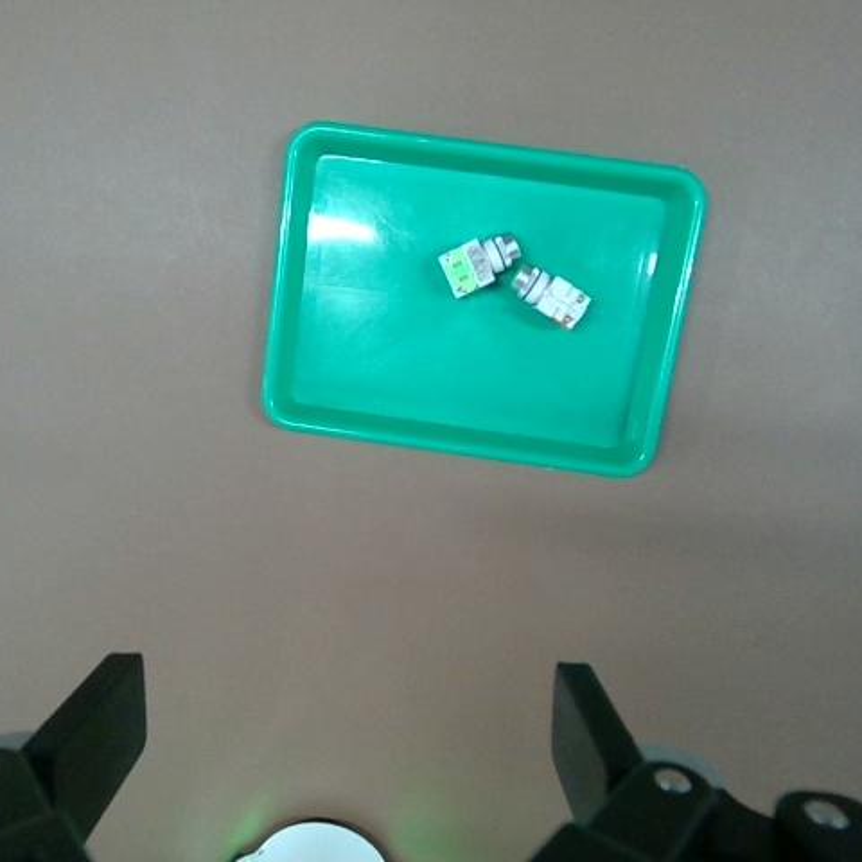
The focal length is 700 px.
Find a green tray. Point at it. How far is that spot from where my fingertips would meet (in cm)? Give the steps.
Where the fingertips would meet: at (349, 701), depth ~ 16.4 cm
Green tray: at (406, 358), depth ~ 60.8 cm
Ahead = object depth - fingertip depth = 60.8 - 16.4 = 44.4 cm
Right of the fingertips ~ 2.2 cm
Down from the fingertips ~ -13.2 cm
Straight-line distance = sqrt(ahead**2 + right**2 + down**2) = sqrt(44.4**2 + 2.2**2 + (-13.2)**2) = 46.4 cm
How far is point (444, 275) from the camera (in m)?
0.59
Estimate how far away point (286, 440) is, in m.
0.63
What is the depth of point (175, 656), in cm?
67.5
